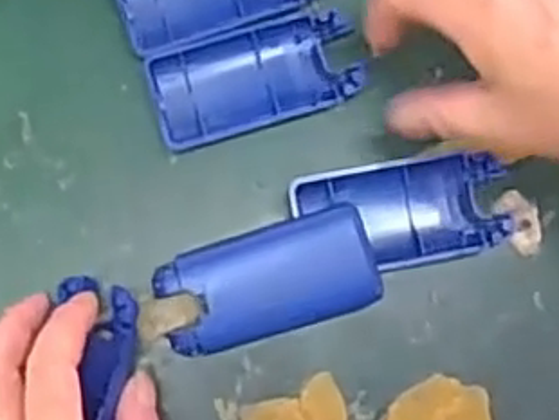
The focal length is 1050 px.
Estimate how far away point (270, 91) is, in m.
0.471
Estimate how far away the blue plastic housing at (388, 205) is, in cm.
46.4
